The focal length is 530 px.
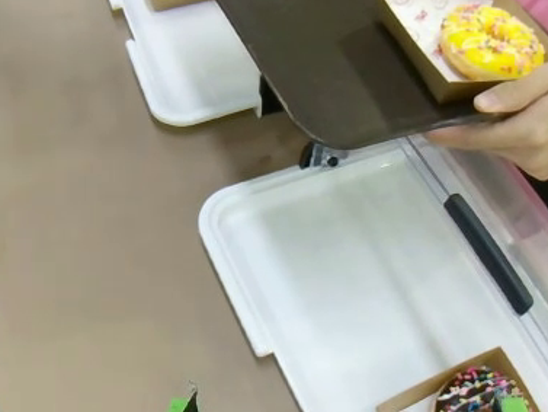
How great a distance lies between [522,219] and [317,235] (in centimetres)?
24.0

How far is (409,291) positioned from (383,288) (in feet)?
0.090

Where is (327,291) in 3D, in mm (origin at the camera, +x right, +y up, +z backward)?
(52, -84, -508)

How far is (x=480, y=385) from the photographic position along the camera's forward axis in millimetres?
420

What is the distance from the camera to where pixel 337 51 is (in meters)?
0.403

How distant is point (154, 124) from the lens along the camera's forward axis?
24.82 inches

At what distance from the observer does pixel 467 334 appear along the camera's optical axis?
0.489 m

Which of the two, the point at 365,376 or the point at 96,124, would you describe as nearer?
the point at 365,376

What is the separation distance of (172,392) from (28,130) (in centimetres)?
38.6

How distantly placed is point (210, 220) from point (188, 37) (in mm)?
327

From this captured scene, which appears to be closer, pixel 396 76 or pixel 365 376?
pixel 396 76

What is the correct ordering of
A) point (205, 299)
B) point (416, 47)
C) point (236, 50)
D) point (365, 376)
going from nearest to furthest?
point (416, 47)
point (365, 376)
point (205, 299)
point (236, 50)

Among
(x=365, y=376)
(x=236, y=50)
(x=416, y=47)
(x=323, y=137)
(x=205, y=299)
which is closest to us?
(x=323, y=137)

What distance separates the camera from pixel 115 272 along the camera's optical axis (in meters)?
0.516

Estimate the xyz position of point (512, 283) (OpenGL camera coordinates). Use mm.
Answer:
(239, -75, -485)

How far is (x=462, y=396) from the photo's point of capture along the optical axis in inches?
16.33

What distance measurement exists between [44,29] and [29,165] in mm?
276

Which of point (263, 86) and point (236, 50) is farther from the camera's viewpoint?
point (236, 50)

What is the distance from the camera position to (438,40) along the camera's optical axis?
405 mm

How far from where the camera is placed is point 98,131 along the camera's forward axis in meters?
0.621

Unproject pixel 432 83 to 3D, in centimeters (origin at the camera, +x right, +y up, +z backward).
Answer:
(11.8, 9.5, -38.1)

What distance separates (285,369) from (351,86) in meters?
0.246

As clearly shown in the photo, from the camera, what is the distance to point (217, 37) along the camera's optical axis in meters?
0.721
